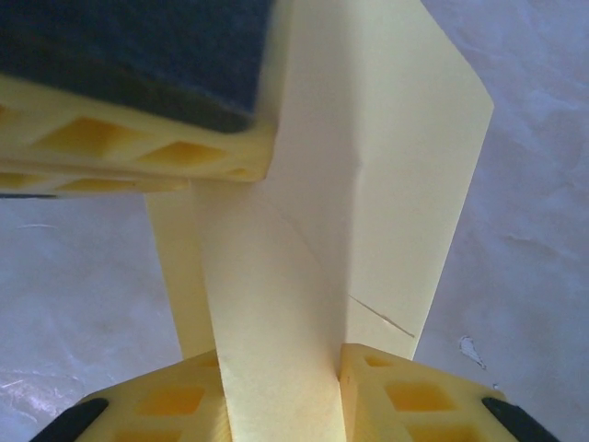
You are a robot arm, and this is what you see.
depth at the paper at pixel (368,183) - 12 cm.
front-most of the spot at (498,95), the spot at (549,406) - The spot at (549,406).
estimated 3D distance, the spot at (341,295) to the paper at pixel (368,183) - 4 cm.
depth to the spot at (519,193) - 14 cm.
the spot at (341,295)-to-spot at (451,103) depth gap - 3 cm.
the spot at (453,308) z-depth - 13 cm.
straight-line distance the spot at (453,308) to the spot at (451,103) - 8 cm.
Euclidean the spot at (549,406)–the spot at (424,197) - 9 cm.
